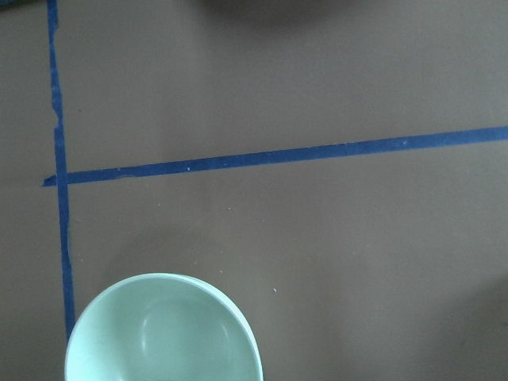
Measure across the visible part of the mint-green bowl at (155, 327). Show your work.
Real span ≈ 12.2 cm
Edge pixels: (75, 327), (249, 327)
Span in the image = 249 - 75 = 174 px
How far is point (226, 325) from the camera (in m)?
0.282
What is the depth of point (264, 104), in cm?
29.0
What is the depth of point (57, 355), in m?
0.307
